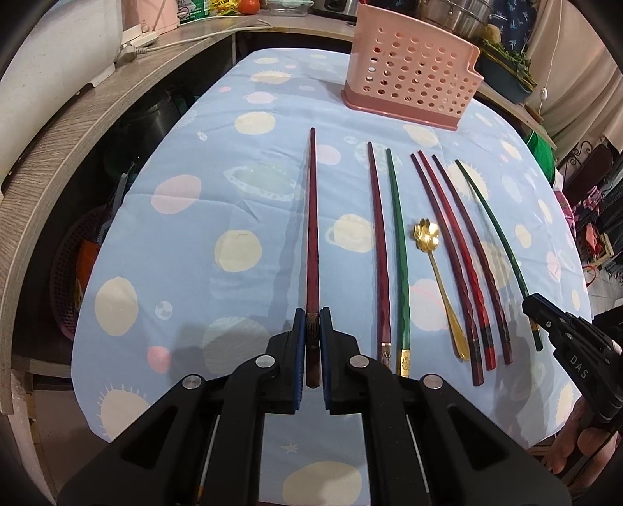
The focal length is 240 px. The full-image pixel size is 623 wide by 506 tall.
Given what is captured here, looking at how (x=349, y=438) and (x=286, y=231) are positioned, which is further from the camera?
(x=286, y=231)

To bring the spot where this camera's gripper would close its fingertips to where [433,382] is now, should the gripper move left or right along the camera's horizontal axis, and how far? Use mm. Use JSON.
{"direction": "right", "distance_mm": 37}

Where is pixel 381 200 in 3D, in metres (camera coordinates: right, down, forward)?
(0.061, -0.046, 0.203)

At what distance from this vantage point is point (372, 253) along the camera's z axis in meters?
0.178

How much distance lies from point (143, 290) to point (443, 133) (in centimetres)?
39.0

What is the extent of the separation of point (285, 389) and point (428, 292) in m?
0.145

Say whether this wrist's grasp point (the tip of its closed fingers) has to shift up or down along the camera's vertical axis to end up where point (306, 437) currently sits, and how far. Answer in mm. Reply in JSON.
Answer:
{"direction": "down", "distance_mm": 81}

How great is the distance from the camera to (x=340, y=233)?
183 millimetres

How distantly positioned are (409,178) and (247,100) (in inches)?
8.72

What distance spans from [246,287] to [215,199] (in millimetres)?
81

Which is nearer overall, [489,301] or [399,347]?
[399,347]

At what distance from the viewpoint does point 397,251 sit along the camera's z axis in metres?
0.181

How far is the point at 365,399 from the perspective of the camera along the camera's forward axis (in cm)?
6.0

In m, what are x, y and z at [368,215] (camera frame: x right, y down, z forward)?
(0.047, -0.031, 0.194)

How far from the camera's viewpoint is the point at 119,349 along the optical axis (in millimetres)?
121

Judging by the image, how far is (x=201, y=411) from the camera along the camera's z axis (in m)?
0.052

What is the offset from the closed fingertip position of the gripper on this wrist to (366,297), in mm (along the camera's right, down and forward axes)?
(38, -3, 32)

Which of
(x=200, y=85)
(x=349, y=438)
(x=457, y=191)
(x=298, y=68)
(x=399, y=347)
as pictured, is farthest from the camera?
(x=200, y=85)

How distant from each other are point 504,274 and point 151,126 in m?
0.621

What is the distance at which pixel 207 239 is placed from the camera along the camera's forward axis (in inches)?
6.57

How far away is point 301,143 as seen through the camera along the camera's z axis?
0.224 m

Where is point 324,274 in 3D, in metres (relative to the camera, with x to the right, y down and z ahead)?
(0.009, 0.015, 0.167)

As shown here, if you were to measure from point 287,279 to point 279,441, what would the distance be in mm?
111

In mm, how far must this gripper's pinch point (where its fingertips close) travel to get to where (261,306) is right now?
39

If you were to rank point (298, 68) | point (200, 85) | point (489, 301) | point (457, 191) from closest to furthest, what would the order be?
1. point (489, 301)
2. point (457, 191)
3. point (298, 68)
4. point (200, 85)

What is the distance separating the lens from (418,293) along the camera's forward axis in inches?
6.63
